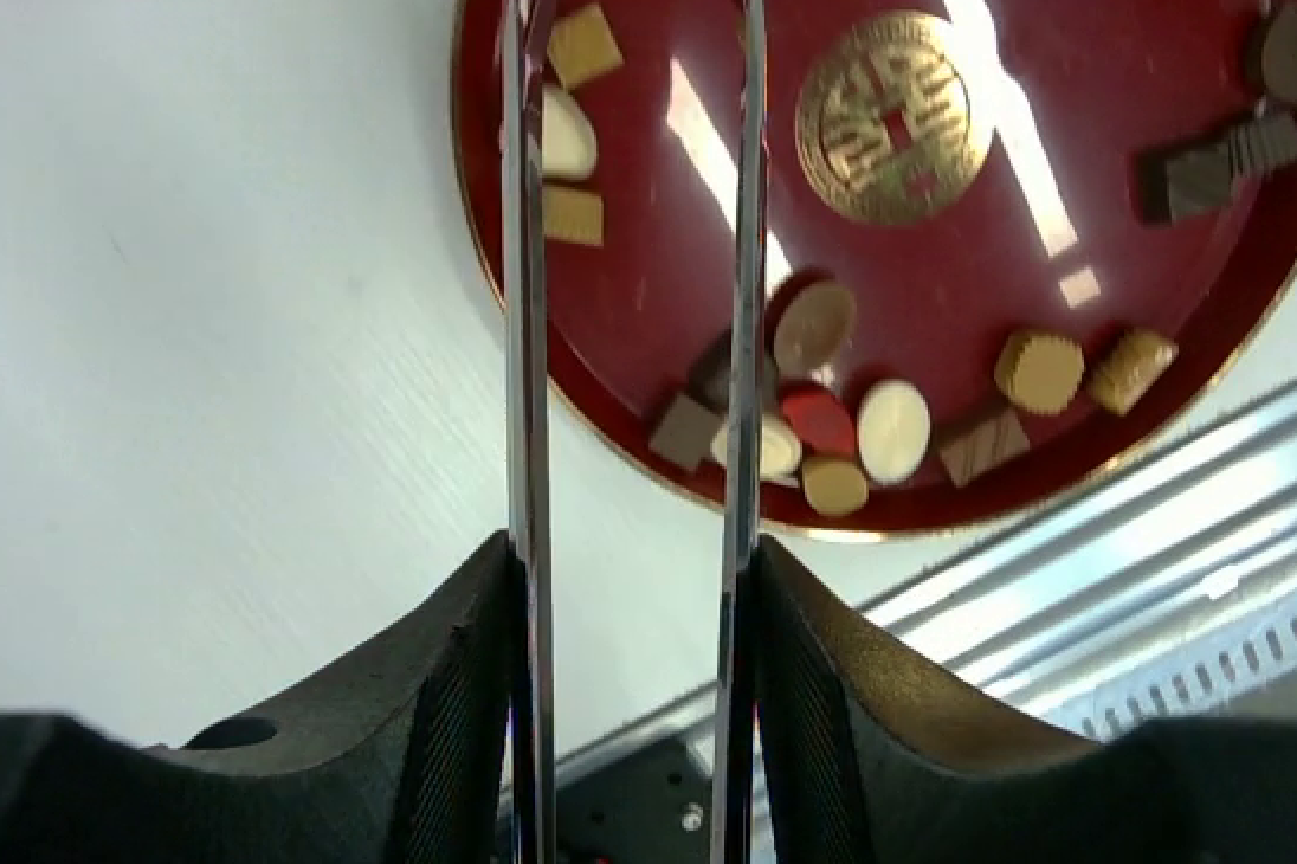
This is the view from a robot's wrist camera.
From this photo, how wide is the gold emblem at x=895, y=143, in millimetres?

62 millimetres.

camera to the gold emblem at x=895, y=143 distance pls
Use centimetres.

32.6 centimetres.

